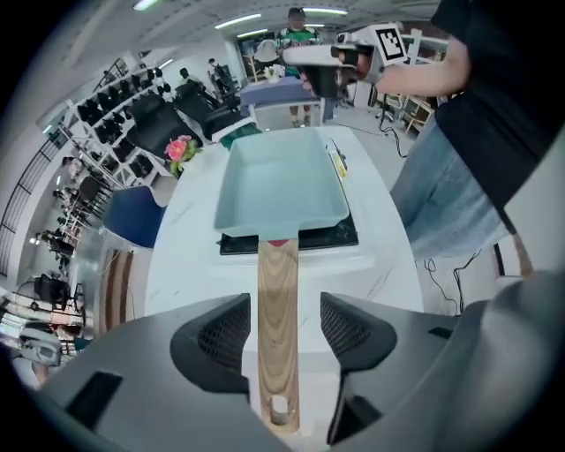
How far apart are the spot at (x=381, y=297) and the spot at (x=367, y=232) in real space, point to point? About 13.9 centimetres.
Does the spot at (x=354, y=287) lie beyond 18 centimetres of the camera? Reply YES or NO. YES
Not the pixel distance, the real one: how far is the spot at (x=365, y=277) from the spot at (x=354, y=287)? Close to 3.1 centimetres.
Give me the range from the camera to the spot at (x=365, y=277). It's 23.3 centimetres away.
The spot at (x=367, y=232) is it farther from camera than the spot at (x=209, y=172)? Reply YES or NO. NO
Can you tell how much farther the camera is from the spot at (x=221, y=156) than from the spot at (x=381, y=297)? 24.9 centimetres more distance.
